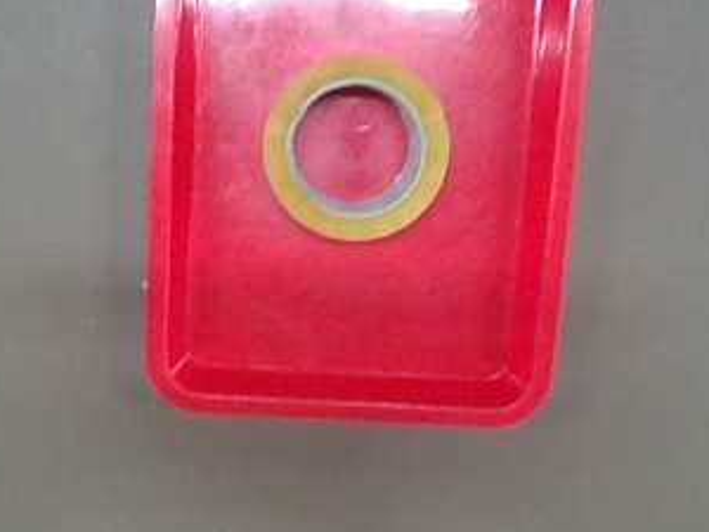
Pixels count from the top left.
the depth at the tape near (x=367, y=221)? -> 58.8 centimetres
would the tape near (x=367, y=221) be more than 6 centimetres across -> yep
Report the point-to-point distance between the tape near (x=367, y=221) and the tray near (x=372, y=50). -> 10.8 centimetres
